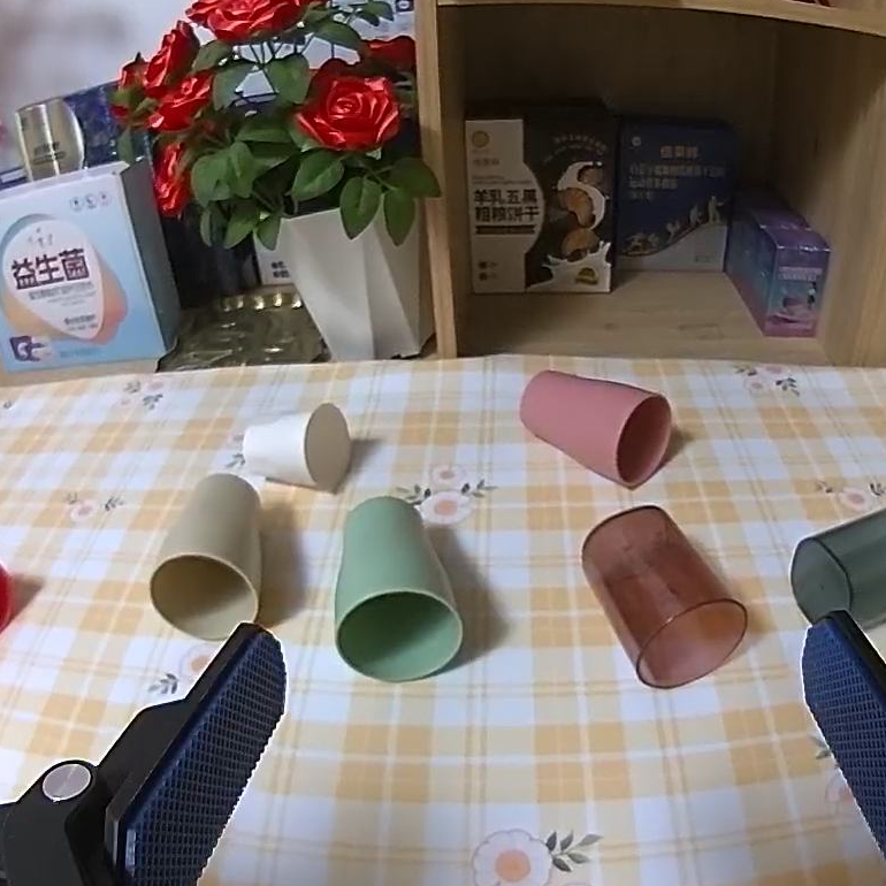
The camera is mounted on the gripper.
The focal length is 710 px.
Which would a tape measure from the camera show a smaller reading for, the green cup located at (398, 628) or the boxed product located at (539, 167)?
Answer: the green cup
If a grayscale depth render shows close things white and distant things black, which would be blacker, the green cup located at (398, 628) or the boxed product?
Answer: the boxed product
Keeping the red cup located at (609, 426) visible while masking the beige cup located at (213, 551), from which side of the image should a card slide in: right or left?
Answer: left
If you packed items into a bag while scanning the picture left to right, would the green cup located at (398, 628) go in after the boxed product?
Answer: no
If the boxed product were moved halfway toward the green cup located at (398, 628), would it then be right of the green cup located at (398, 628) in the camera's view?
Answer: yes
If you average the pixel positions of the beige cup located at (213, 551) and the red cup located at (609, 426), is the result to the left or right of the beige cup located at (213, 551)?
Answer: right
